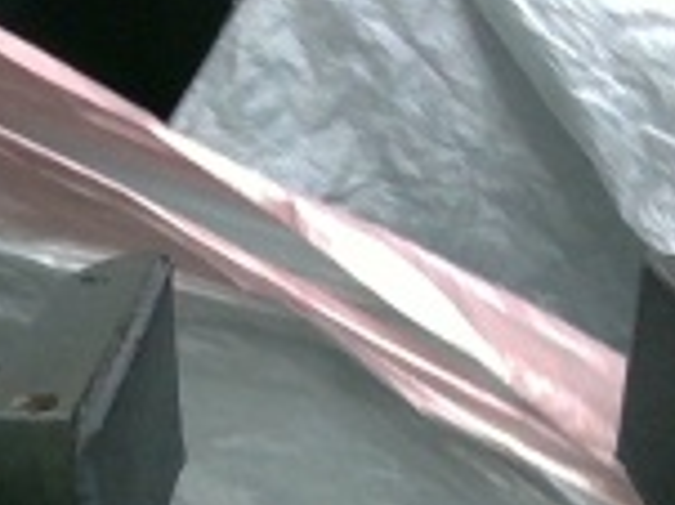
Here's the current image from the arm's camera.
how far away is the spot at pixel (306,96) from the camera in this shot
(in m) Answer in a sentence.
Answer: The spot at pixel (306,96) is at a depth of 0.179 metres.
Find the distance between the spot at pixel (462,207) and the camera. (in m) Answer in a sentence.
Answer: The camera sees the spot at pixel (462,207) at a depth of 0.173 metres.
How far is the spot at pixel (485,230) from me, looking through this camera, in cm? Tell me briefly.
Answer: The depth of the spot at pixel (485,230) is 17.1 centimetres.
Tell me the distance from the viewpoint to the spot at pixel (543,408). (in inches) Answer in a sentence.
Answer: From where the picture was taken, the spot at pixel (543,408) is about 5.0 inches away.
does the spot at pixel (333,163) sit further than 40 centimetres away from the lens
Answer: No.
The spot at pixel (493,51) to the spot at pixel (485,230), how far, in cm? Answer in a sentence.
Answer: In the real scene, the spot at pixel (493,51) and the spot at pixel (485,230) are separated by 3.0 centimetres, point to point.
